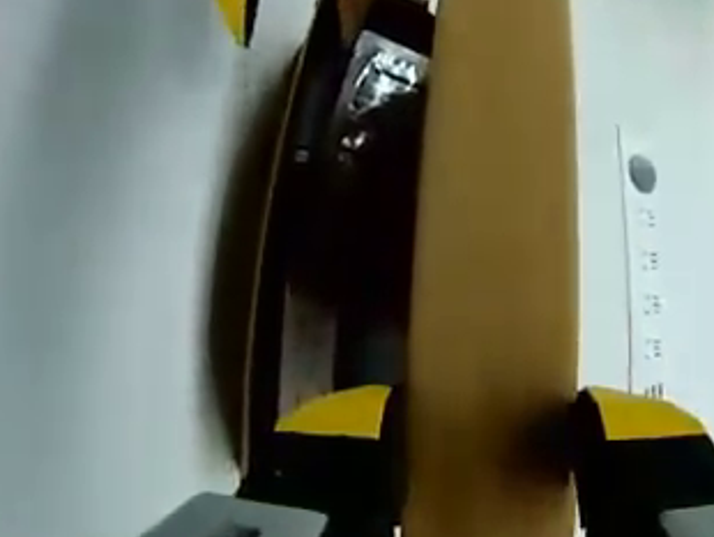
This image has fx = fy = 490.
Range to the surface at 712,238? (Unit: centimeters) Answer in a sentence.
The camera is separated from the surface at 712,238 by 42.5 centimetres.

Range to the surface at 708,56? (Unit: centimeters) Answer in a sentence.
The camera is separated from the surface at 708,56 by 46.6 centimetres.

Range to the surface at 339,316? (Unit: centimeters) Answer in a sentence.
The camera is separated from the surface at 339,316 by 25.0 centimetres.

